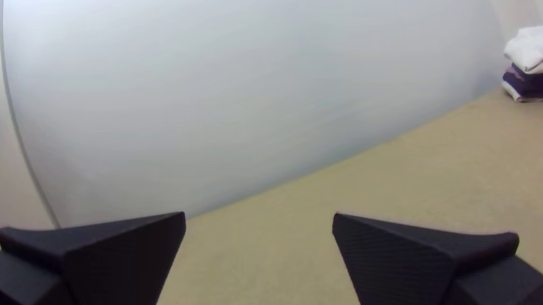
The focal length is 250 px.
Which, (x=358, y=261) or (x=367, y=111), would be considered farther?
(x=367, y=111)

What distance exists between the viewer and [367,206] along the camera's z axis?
359 mm

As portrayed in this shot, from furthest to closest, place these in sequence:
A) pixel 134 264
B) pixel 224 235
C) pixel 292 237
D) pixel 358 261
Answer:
1. pixel 224 235
2. pixel 292 237
3. pixel 358 261
4. pixel 134 264

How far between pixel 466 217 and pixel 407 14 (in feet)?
2.05

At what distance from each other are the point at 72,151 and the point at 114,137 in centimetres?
15.0

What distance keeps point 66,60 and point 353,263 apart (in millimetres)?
771

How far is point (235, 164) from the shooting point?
1.924 ft

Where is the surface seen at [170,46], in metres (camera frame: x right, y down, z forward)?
(-0.239, -0.256, 0.523)

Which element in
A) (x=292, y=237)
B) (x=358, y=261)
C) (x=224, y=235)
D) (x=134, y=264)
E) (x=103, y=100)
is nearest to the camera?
(x=134, y=264)

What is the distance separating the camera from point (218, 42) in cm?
53.8

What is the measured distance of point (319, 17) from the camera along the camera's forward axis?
0.56m

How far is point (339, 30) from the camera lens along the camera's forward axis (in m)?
0.57

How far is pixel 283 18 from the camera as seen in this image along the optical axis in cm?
54.7

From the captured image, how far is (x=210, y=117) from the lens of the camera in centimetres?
56.2

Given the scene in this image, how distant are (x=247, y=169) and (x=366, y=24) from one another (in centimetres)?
49.4

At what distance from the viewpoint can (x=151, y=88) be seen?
0.53 metres

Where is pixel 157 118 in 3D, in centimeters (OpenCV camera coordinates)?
(-26.8, -8.2, 54.6)

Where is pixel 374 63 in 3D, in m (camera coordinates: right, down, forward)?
(0.274, -0.235, 0.593)

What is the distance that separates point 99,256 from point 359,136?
63.2cm

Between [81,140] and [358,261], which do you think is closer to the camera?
[358,261]

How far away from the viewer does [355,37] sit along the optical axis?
1.890 feet

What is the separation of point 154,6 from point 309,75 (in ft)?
1.41

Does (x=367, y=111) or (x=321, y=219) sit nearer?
(x=321, y=219)
